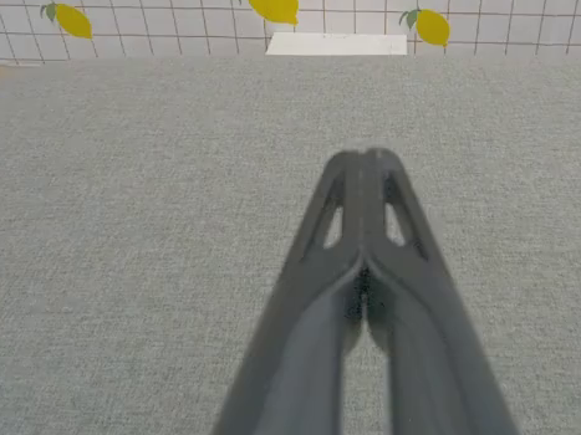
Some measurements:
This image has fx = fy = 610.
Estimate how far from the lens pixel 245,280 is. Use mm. 277
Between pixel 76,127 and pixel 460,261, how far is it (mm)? 257
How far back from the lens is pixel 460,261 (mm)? 271
